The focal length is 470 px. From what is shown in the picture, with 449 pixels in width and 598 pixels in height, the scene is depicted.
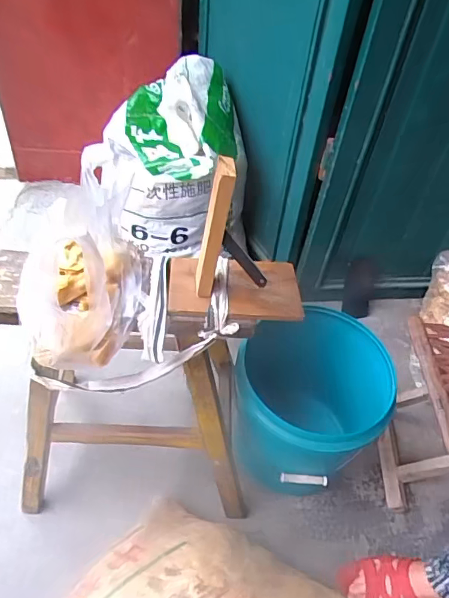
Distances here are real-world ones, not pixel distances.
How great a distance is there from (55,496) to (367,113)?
0.910 metres

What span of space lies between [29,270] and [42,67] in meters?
1.008

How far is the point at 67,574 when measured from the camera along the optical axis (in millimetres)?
766

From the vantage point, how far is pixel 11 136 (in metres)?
1.444

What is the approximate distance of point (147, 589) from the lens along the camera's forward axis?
56.8 cm

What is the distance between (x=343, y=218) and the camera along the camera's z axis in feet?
3.436

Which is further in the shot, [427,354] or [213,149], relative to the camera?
[213,149]

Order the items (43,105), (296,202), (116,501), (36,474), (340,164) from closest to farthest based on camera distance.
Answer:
(36,474) < (116,501) < (340,164) < (296,202) < (43,105)

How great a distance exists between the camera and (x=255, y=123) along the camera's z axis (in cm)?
122.6

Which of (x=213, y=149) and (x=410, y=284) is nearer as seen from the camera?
(x=213, y=149)

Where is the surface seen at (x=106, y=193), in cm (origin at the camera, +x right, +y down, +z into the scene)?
(-17.2, -15.4, 68.0)

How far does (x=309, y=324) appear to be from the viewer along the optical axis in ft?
2.775

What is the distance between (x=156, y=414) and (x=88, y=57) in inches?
39.59

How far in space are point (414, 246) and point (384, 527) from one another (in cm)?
63.8

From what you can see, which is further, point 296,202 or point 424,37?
point 296,202

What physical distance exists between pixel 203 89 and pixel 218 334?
25.19 inches

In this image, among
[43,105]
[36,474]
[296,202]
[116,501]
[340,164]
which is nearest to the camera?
[36,474]

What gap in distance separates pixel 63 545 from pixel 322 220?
814 millimetres

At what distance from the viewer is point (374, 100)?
86.7cm

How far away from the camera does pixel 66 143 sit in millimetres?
1380

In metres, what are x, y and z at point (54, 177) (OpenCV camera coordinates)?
(-0.536, -0.384, 1.475)

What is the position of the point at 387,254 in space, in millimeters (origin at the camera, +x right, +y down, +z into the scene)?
(398, -110, 1135)

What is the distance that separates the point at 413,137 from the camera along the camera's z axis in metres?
0.948
